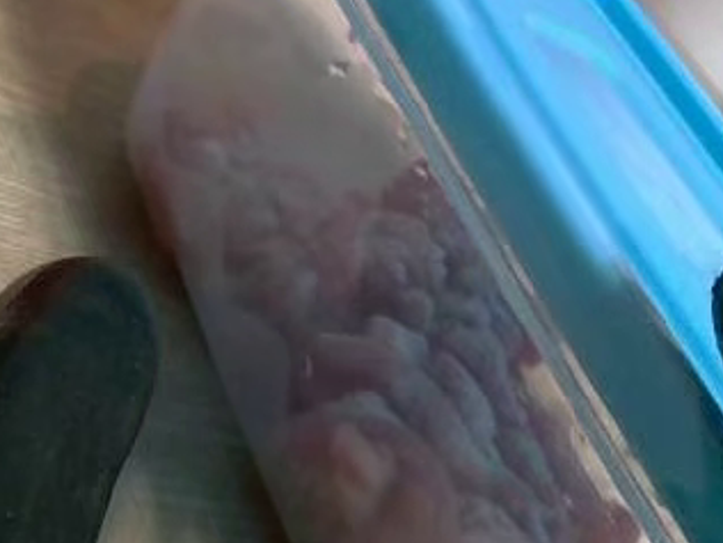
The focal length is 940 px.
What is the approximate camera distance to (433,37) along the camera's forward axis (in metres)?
0.118

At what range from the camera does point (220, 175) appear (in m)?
0.167

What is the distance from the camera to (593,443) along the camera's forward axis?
0.101 metres

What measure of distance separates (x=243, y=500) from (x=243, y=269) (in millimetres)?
41

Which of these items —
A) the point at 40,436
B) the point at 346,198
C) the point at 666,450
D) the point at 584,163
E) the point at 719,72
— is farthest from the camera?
the point at 719,72

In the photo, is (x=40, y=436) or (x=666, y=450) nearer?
(x=40, y=436)

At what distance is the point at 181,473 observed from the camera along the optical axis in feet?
0.535

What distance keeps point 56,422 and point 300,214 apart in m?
0.084

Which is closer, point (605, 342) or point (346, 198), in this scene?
point (605, 342)

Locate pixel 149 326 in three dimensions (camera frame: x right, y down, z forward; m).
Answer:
(-0.023, 0.006, 0.104)

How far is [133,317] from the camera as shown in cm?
9.8

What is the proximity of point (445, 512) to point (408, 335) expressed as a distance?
0.087 feet

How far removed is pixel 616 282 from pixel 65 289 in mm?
58

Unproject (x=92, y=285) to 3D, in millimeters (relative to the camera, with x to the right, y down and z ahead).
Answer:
(-27, 1, 93)

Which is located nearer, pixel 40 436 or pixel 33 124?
pixel 40 436

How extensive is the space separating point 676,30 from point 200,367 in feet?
1.041

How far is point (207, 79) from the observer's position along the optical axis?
0.545 feet

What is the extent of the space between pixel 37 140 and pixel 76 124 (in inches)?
0.48

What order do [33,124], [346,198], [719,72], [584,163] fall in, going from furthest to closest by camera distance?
[719,72], [33,124], [346,198], [584,163]

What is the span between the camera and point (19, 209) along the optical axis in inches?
6.64

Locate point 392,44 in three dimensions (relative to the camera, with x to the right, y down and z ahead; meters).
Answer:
(0.004, -0.030, 0.121)

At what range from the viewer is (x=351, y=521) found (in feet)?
0.499

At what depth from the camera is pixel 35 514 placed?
0.240 feet
